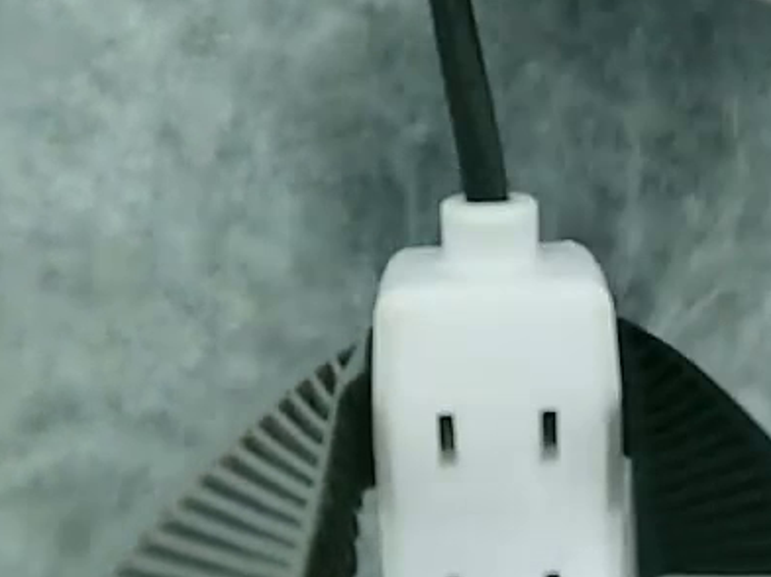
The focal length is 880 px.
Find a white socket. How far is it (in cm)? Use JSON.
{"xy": [499, 485], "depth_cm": 10.2}
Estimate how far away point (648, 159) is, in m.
0.130
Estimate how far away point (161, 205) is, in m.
0.121
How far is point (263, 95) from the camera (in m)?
0.119
